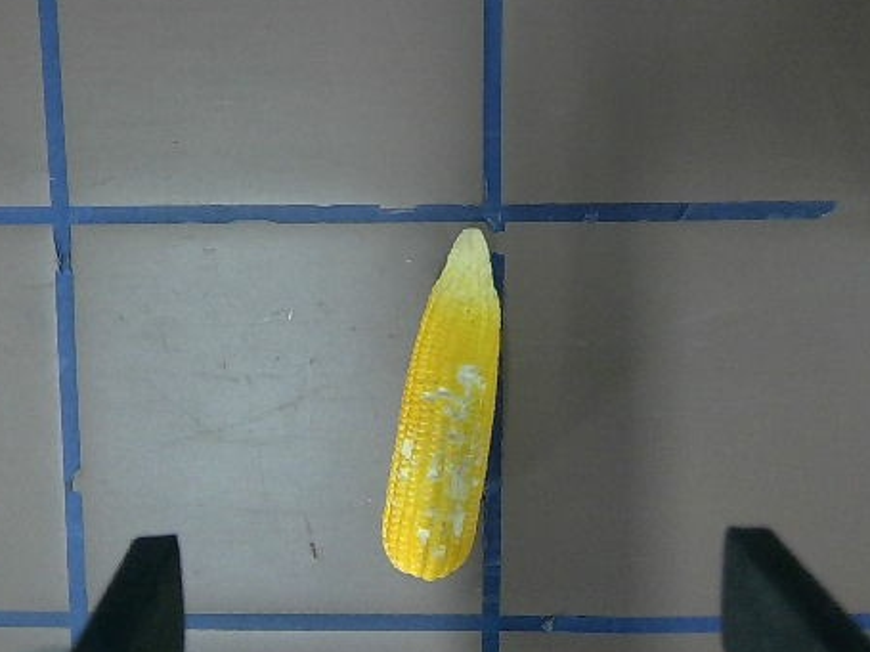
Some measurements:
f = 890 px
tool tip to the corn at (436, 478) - 12.0 in
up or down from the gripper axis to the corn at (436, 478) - down
